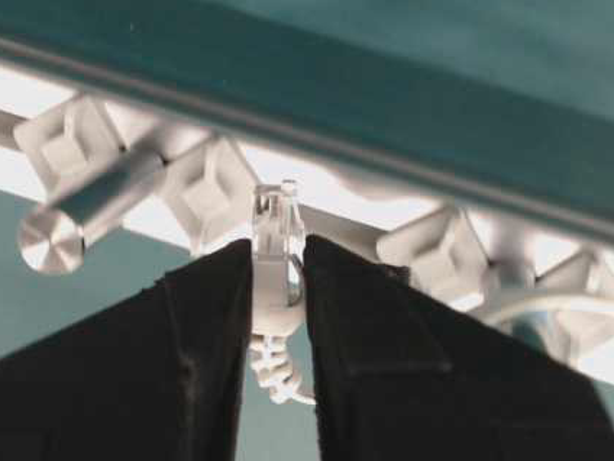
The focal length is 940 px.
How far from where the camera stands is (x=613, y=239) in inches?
8.01

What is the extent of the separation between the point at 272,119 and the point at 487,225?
0.058 m

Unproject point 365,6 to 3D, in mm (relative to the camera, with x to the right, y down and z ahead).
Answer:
(14, -52, 218)

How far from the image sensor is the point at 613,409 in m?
0.238

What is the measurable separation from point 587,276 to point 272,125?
7.7 centimetres

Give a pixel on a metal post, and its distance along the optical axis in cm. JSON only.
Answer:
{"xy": [97, 221], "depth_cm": 16.4}

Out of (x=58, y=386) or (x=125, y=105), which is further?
(x=125, y=105)

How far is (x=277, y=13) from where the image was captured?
0.221 meters

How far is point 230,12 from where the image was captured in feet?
0.731

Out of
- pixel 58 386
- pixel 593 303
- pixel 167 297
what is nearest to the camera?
pixel 58 386

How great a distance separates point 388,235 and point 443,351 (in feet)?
0.341

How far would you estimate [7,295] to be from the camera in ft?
0.831

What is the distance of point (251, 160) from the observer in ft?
0.662

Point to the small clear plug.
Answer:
(275, 235)

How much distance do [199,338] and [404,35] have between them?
0.449 feet

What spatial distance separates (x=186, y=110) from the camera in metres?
0.207

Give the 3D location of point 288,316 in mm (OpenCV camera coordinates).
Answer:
(-3, 15, 161)

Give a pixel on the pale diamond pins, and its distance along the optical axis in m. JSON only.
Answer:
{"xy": [209, 194], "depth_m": 0.199}

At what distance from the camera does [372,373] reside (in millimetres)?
91
